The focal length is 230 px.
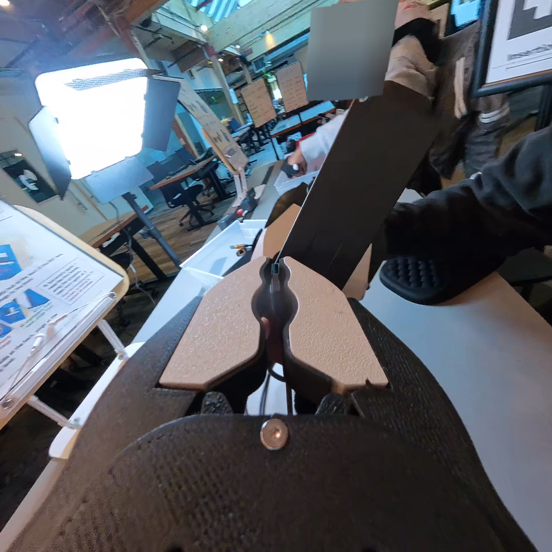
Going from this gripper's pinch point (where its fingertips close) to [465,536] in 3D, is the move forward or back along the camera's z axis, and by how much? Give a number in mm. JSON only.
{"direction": "back", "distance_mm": 107}

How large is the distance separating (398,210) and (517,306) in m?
0.20

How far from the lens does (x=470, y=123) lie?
81.4 centimetres

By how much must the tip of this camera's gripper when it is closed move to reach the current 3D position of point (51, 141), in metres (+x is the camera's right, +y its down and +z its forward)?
(-0.426, -0.247, 0.295)

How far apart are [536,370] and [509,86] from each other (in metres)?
0.62

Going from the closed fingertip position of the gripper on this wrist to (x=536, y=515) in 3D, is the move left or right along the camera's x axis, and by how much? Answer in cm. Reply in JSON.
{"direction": "right", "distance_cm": 20.6}

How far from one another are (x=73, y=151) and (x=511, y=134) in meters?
3.27

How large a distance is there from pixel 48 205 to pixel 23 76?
88.08 inches

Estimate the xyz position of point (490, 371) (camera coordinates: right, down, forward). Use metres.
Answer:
(0.245, 0.109, 0.265)

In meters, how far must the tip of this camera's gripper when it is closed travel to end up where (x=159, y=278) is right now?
2.72

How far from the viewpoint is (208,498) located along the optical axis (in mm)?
41

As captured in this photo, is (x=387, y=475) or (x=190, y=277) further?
(x=190, y=277)

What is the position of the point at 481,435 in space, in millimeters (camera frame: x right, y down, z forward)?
(203, 157, 229)

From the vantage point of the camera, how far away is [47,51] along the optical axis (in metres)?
3.94

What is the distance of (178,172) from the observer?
338.6cm

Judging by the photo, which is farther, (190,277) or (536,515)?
(190,277)

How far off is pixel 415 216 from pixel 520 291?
29.9cm

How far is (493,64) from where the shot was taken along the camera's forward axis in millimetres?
508

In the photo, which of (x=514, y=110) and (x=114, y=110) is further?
(x=514, y=110)

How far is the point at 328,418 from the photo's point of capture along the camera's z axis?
5.3 cm

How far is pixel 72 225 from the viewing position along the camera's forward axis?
4.33 m

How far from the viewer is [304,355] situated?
2.82 inches

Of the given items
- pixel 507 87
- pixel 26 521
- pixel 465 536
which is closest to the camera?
pixel 465 536

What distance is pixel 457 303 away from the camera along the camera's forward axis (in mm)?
342

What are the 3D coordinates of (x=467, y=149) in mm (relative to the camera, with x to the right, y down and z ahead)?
(727, -480, 877)

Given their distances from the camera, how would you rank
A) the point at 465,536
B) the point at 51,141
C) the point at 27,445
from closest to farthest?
the point at 465,536 < the point at 51,141 < the point at 27,445

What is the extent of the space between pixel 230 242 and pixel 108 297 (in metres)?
0.33
